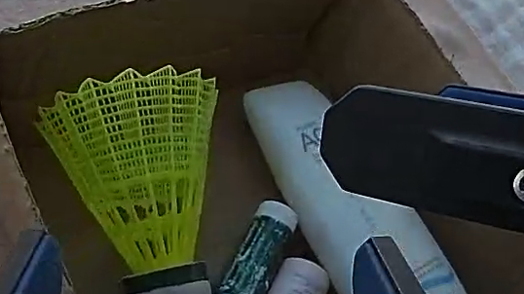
Does the yellow shuttlecock span more than 3 inches in width?
a) No
b) Yes
a
Moving the yellow shuttlecock horizontally to reach the cardboard box at (331, 28): right or left?
a) left
b) right
b
From the camera's point of view, does the yellow shuttlecock need to move closer or farther to get to the cardboard box at (331, 28)?
a) farther
b) closer
a
The cardboard box at (331, 28) won't move. To reach it, does the yellow shuttlecock go up or down in the image?
a) down
b) up
b
